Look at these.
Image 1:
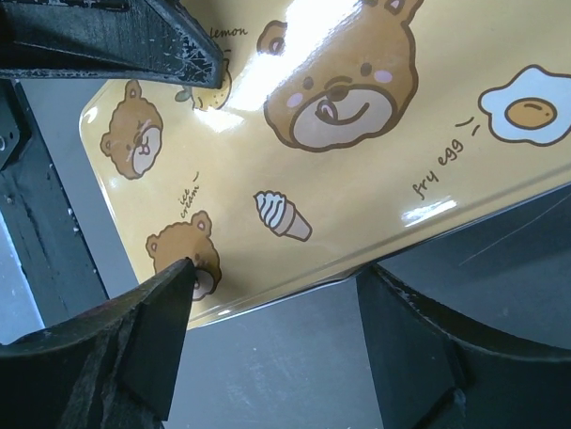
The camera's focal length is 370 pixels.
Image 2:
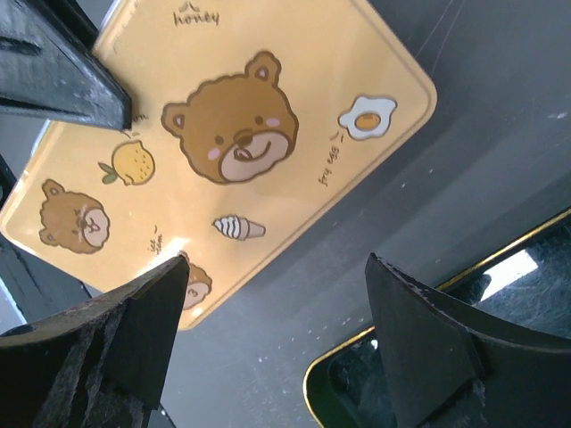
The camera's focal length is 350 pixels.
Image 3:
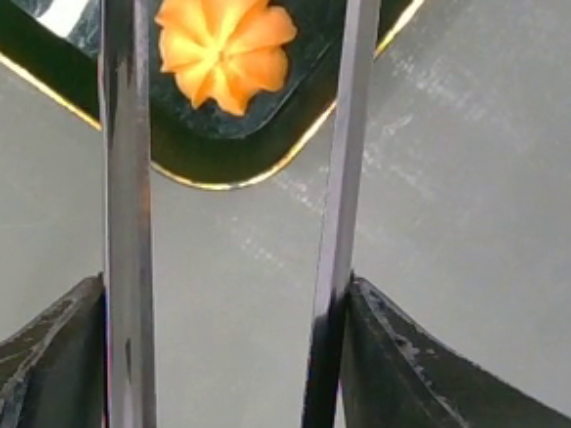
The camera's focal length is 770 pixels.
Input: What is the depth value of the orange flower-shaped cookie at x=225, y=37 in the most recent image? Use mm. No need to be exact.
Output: approximately 224 millimeters
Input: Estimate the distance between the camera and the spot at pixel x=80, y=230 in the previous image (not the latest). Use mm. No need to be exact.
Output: approximately 167 millimeters
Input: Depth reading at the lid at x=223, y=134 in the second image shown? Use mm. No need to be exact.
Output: approximately 144 millimeters
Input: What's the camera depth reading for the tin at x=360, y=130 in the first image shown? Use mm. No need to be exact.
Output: approximately 111 millimeters
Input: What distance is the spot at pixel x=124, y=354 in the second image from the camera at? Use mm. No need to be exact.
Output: approximately 89 millimeters
